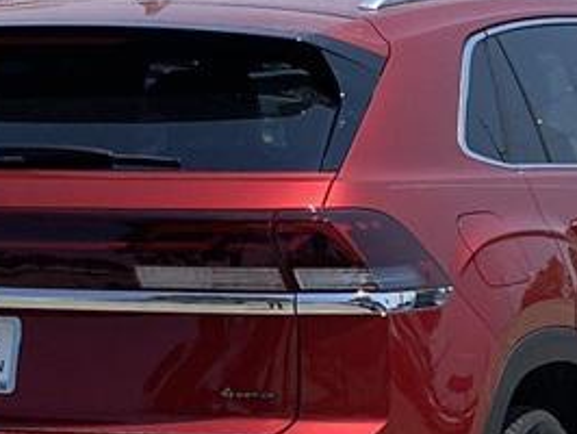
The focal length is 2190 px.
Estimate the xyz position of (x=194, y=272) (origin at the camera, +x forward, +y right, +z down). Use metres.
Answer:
(4.68, -0.20, 0.12)

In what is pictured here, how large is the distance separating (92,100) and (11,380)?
70 cm

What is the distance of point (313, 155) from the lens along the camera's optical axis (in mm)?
4830

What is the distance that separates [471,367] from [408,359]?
24cm

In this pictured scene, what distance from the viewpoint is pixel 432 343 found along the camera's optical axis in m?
4.78

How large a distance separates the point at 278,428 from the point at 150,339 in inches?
13.4

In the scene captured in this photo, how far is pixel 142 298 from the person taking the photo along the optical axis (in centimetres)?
470

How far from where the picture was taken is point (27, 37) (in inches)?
205

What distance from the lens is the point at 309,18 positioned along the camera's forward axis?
5295mm

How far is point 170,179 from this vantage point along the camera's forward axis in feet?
15.7

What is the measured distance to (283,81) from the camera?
5013 mm

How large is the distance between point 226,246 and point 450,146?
0.80 m

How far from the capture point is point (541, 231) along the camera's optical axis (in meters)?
5.44

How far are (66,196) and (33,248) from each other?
14 cm

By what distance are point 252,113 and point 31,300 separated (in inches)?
25.9

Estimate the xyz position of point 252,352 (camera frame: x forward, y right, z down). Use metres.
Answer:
(4.66, -0.08, 0.29)

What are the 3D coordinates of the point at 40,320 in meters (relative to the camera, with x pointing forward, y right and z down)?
(4.78, -0.54, 0.23)

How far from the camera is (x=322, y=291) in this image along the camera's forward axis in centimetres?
465

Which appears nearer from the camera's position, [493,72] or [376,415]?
[376,415]
